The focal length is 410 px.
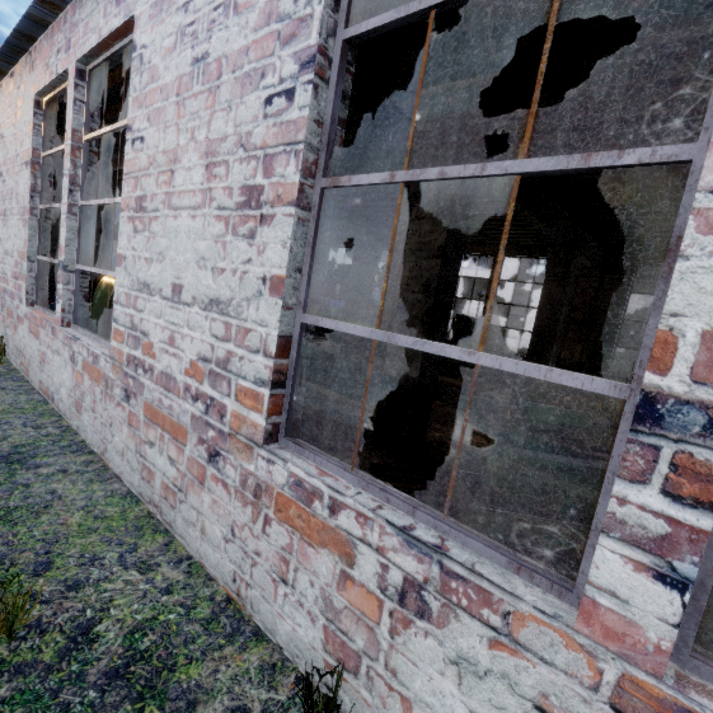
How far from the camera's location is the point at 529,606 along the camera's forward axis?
1.50 meters

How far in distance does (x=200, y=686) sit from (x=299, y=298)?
2144mm

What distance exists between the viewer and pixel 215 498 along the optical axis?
110 inches

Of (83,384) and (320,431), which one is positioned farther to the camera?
(320,431)

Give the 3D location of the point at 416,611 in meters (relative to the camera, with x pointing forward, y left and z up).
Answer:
(1.79, -0.26, -1.12)

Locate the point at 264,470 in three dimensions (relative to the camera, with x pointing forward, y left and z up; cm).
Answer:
(245, 56, -70)

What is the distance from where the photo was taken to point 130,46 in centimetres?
408

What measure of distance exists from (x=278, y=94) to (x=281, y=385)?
67.3 inches

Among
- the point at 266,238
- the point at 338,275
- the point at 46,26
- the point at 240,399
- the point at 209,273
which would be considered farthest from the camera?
the point at 338,275

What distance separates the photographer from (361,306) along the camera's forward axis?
44.6ft

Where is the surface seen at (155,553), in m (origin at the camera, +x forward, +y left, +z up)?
(2.95, 1.50, -1.47)

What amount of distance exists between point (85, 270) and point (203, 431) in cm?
333

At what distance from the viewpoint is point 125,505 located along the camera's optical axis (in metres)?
3.46

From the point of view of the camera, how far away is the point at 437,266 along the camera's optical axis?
5083 mm

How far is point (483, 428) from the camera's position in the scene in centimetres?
765

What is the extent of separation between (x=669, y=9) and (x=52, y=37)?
689cm

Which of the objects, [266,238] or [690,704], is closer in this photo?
[690,704]

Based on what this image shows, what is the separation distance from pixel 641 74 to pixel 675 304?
4281 mm

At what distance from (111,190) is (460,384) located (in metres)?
12.5

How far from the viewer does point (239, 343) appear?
261 cm

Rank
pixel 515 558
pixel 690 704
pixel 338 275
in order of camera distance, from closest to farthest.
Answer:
1. pixel 690 704
2. pixel 515 558
3. pixel 338 275

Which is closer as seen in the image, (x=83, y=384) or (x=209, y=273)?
(x=209, y=273)

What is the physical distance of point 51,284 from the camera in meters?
11.9
